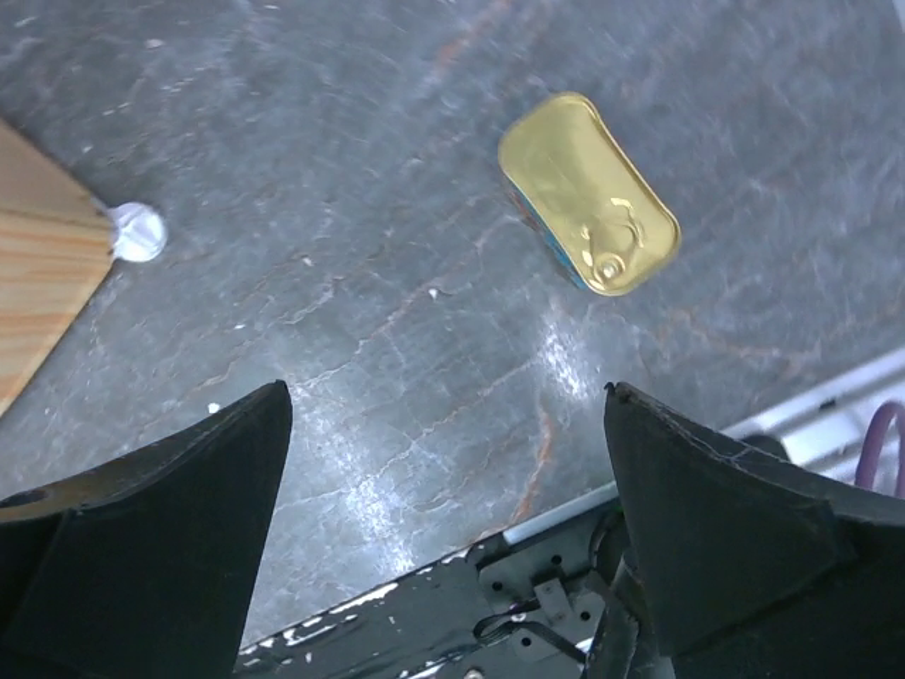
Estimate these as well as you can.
### how wide would u say the gold-lidded rectangular tin at pixel column 608, row 227 is
Reply in plain English.
It measures about 0.054m.

### Check the length of the gold-lidded rectangular tin at pixel column 608, row 227. Reply in plain English.
I'd guess 0.101m.

### Work out how far the gold-lidded rectangular tin at pixel column 608, row 227 is from the camera's viewpoint. Reply in plain English.
I'd say 0.279m.

